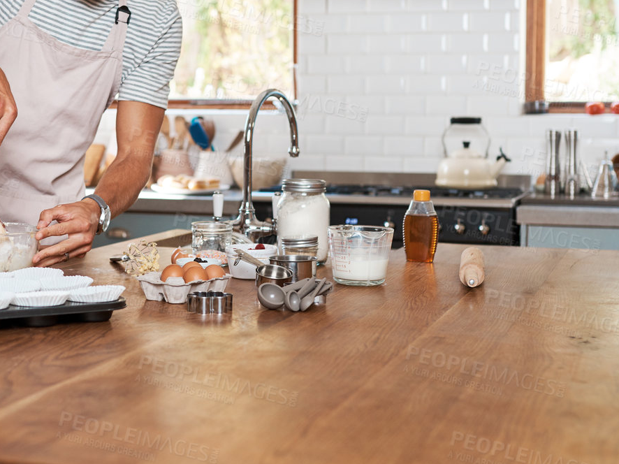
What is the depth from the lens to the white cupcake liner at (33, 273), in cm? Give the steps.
Edges: (9, 273), (63, 272)
Real size across the line of sight: about 8.3 cm
Size in the image = sqrt((63 - 9)^2 + (273 - 272)^2) = 54 px
Focal length: about 1020 px
Distance = focal length * real size / size in the image = 1020 * 8.3 / 54 = 156.8 cm
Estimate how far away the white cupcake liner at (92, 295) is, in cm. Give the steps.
Edges: (68, 293), (124, 290)
Real size across the line of sight: about 7.9 cm
Size in the image = sqrt((124 - 68)^2 + (293 - 290)^2) = 56 px
Distance = focal length * real size / size in the image = 1020 * 7.9 / 56 = 143.9 cm
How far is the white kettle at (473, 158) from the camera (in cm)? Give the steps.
Edges: (440, 162), (508, 162)
Real size across the line of sight: about 27.3 cm
Size in the image = 508 - 440 = 68 px
Distance = focal length * real size / size in the image = 1020 * 27.3 / 68 = 409.5 cm
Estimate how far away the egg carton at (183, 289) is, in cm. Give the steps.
Edges: (137, 279), (229, 281)
Real size across the line of sight: about 14.7 cm
Size in the image = sqrt((229 - 137)^2 + (281 - 279)^2) = 92 px
Distance = focal length * real size / size in the image = 1020 * 14.7 / 92 = 163.0 cm
